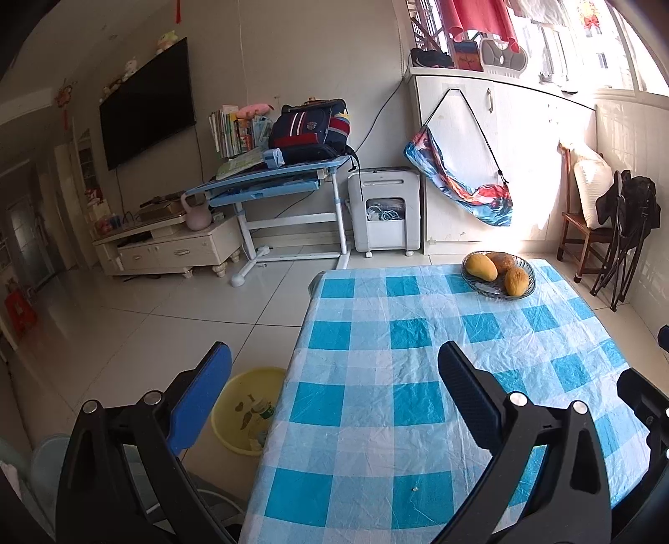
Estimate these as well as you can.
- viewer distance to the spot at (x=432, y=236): 52.2 inches.
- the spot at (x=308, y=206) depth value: 61.7 inches.
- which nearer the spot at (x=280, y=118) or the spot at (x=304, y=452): The spot at (x=304, y=452).
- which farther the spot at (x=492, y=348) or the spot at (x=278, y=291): The spot at (x=278, y=291).
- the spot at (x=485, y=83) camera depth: 32.6 inches.
